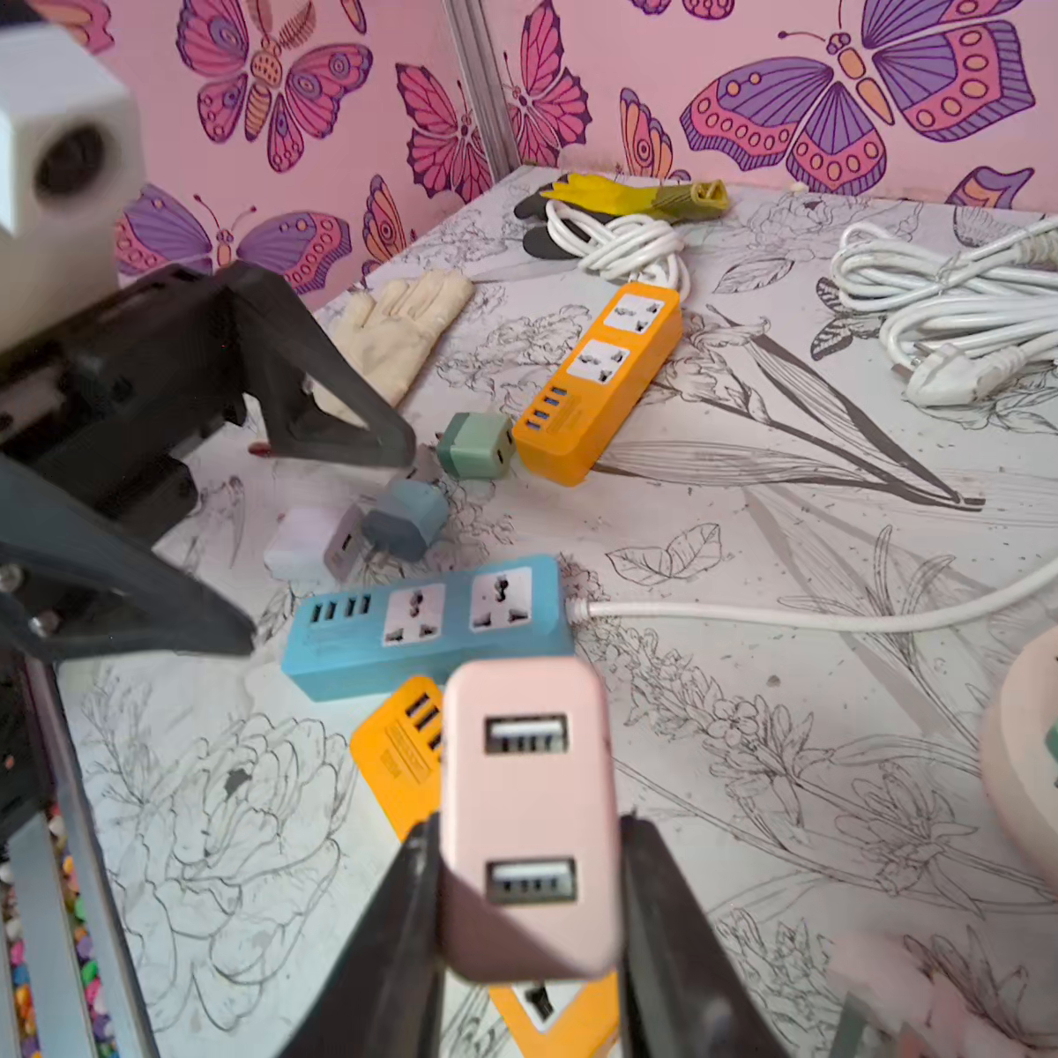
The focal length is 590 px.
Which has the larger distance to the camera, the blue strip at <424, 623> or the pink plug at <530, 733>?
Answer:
The blue strip
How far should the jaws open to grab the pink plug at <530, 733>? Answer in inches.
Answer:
1.0 in
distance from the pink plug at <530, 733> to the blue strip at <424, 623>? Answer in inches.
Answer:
9.4 in
